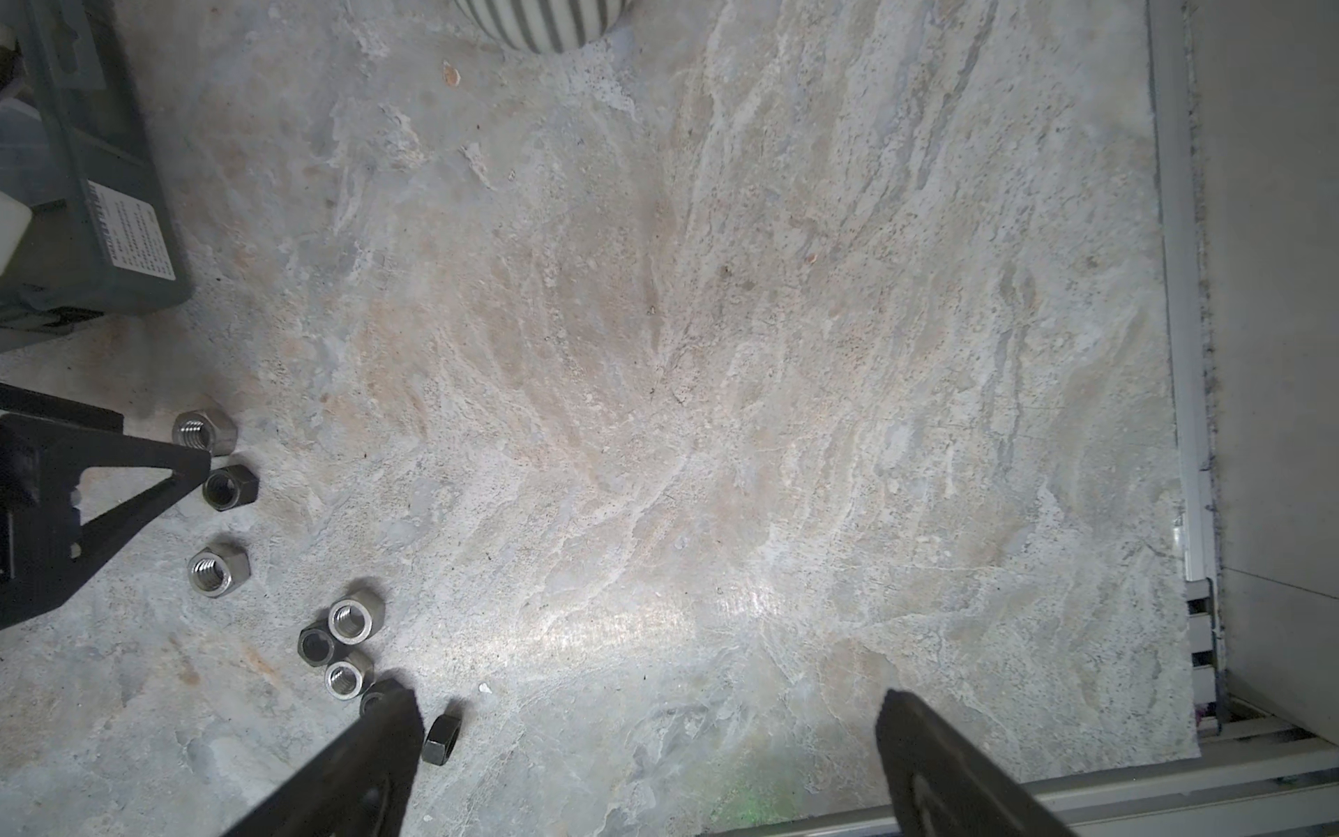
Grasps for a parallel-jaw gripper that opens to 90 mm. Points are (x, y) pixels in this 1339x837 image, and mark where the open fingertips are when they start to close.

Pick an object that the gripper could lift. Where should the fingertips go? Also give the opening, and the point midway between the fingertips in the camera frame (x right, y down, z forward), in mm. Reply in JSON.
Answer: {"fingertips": [[210, 527], [245, 612]], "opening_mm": 48, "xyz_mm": [-230, 60, 259]}

